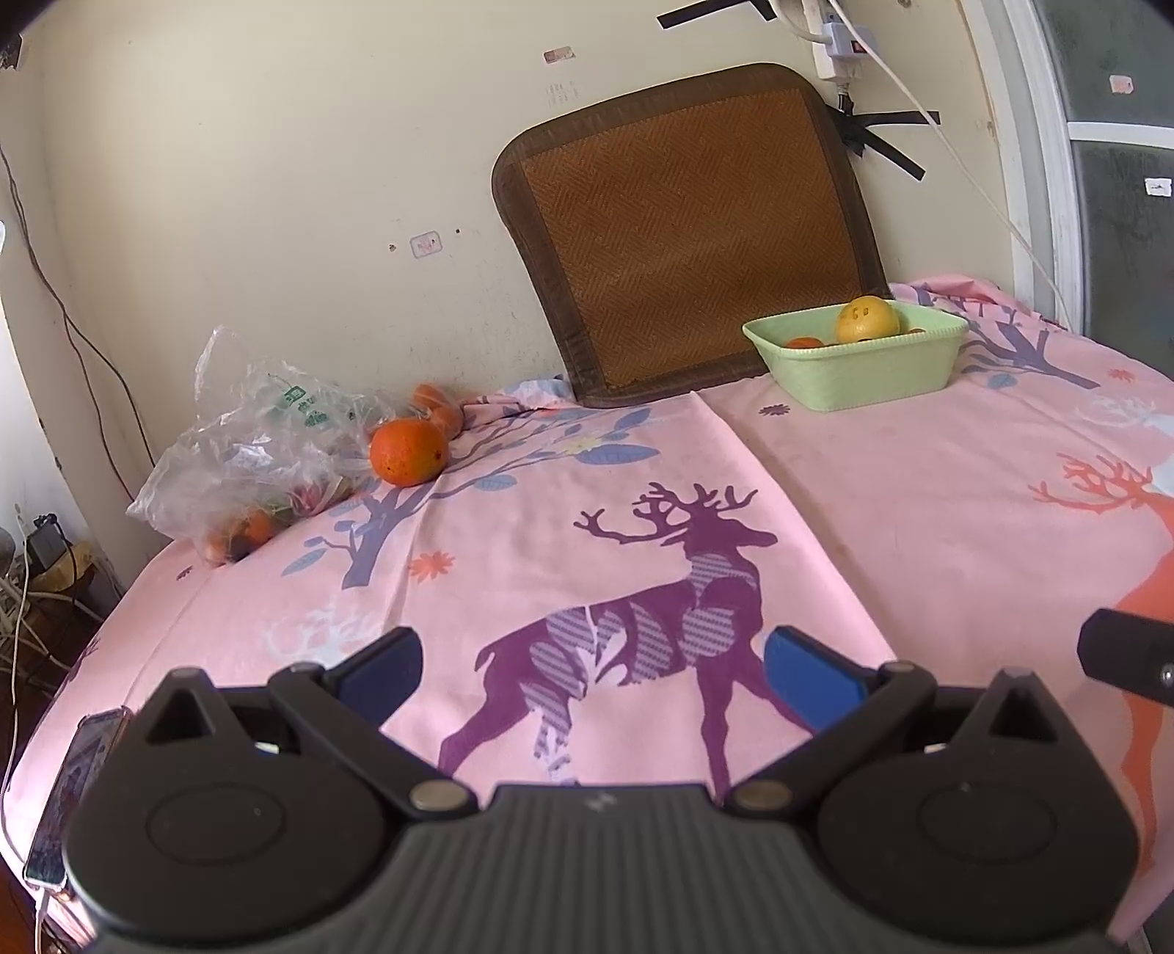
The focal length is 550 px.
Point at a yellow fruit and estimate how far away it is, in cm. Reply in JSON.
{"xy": [866, 319], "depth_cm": 43.7}
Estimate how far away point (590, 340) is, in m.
0.58
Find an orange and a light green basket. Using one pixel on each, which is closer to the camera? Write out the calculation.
Orange: pixel (409, 448), depth: about 45.2 cm
Light green basket: pixel (902, 365), depth: about 35.8 cm
Compare the depths: 35.8 < 45.2
Closer: light green basket
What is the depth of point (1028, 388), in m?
0.34
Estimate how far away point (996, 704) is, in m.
0.07
